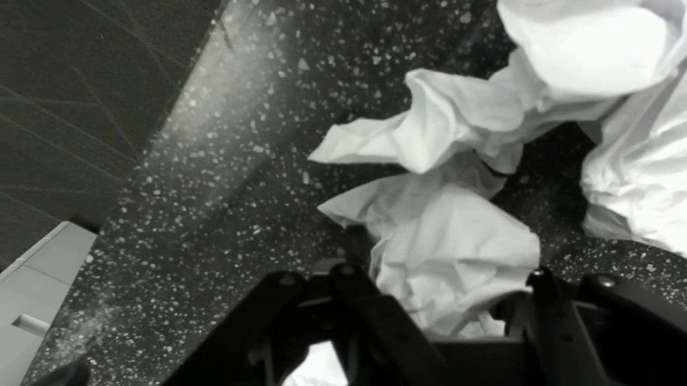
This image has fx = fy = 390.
**Question:** Is the surface at (114, 245) farther from the camera than the surface at (485, 226), or is it the other way around?
**Answer:** The surface at (114, 245)

**Question:** Is the surface at (561, 145) farther from the camera than the surface at (76, 120), or is it the other way around?
**Answer:** The surface at (76, 120)

**Question:** Is the surface at (550, 134) farther from the camera than the surface at (606, 168), or is it the other way around?
**Answer:** The surface at (550, 134)

